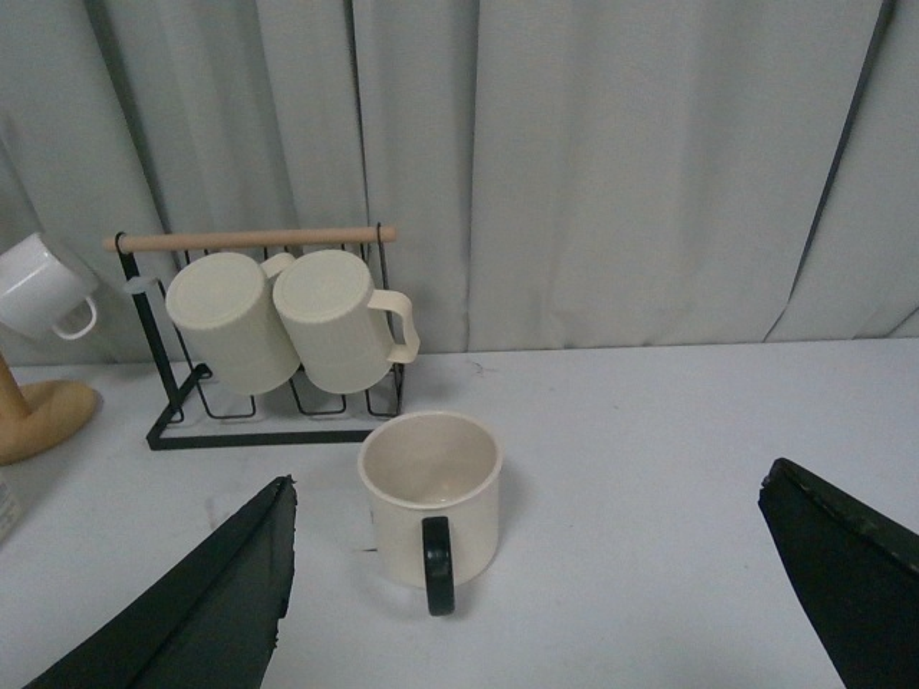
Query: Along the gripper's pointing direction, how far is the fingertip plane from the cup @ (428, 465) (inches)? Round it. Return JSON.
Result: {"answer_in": 10}
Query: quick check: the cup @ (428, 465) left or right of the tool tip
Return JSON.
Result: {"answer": "left"}
